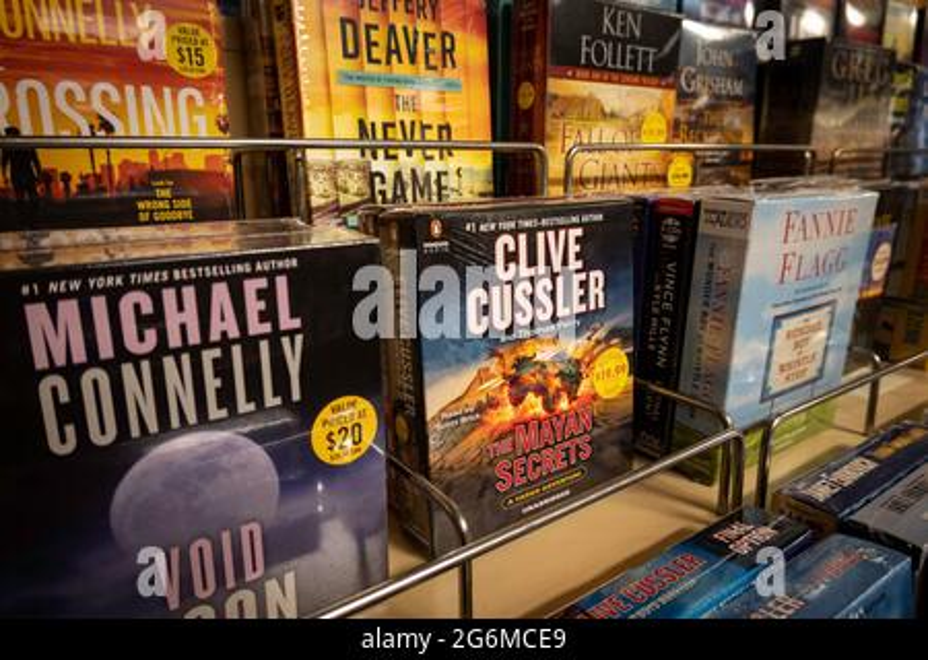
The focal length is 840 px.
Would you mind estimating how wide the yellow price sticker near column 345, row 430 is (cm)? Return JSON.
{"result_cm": 2.6}
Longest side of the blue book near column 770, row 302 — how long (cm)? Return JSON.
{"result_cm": 15.1}
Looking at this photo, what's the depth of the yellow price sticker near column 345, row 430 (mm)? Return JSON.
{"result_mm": 290}
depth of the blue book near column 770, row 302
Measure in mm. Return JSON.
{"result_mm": 398}
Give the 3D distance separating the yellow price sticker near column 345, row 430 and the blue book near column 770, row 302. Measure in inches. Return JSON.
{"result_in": 8.7}
